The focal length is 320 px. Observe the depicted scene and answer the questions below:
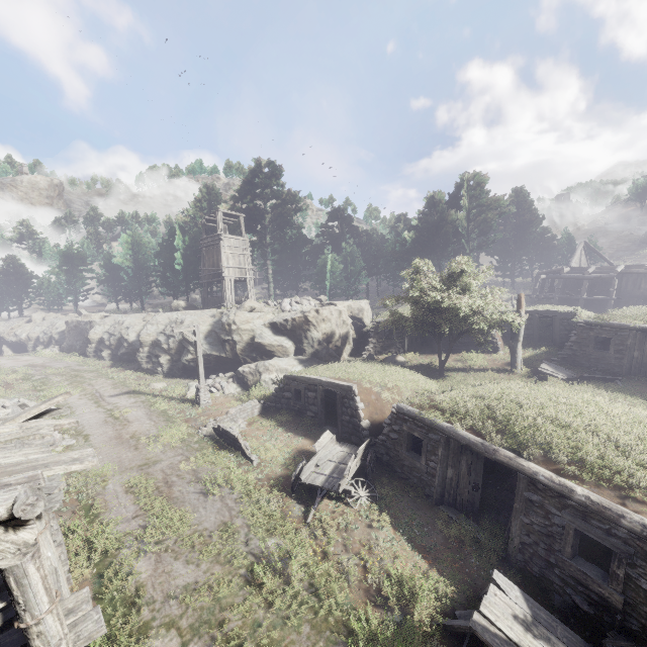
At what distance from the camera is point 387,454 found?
1310 cm

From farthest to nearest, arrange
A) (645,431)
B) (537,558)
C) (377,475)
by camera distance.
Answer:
(377,475) → (645,431) → (537,558)

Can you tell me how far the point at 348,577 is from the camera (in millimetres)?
8492

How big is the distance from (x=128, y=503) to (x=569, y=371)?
22585mm

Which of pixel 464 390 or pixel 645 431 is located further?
pixel 464 390

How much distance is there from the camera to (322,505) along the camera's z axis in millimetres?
11062

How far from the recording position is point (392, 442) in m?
12.9

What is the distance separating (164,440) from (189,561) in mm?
6914

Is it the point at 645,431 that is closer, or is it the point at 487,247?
the point at 645,431

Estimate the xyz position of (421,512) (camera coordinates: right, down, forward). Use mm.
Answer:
(3265, 6311, 10828)

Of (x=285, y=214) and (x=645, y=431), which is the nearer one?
(x=645, y=431)

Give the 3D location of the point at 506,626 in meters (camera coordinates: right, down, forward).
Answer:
(3.80, 6.27, 6.70)

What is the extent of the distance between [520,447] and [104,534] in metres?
12.2

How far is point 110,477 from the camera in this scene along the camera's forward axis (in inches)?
482

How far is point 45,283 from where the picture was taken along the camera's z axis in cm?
6856

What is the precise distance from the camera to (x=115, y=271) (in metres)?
52.9

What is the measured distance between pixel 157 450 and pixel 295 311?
1319 cm

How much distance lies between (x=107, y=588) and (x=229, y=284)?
24.0 meters

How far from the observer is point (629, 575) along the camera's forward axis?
22.2ft

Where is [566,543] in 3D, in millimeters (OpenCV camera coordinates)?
(5813, 5257, 7734)

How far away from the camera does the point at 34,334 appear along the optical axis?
41.2 meters

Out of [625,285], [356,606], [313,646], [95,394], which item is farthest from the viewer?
[625,285]

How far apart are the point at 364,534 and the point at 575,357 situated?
1775 centimetres
